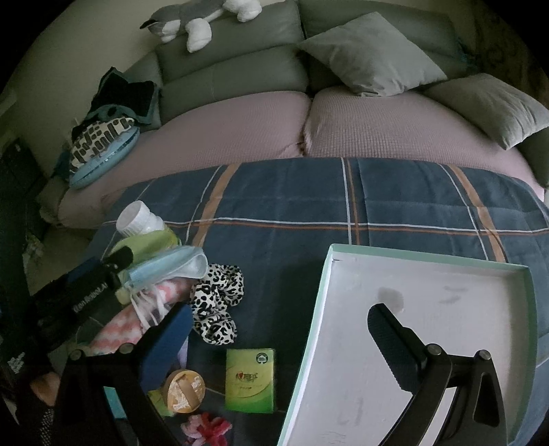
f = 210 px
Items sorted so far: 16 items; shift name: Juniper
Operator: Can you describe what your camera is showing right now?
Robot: A table with a dark blue striped cloth holds a white tray with a pale green rim and a pile of small items including a face mask and a leopard-print scrunchie, with black robot parts in the foreground and a green and pink sofa behind.
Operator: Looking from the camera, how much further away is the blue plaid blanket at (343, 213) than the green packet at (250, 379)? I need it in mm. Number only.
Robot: 106
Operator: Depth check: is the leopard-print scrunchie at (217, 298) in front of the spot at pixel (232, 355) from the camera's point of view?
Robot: No
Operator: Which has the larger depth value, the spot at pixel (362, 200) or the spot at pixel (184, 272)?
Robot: spot at pixel (362, 200)
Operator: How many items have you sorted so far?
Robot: I have sorted 16 items so far.
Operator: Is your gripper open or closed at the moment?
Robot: My gripper is open, with its two black fingers spread apart.
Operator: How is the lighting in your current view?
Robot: Dim indoor light, but clear enough.
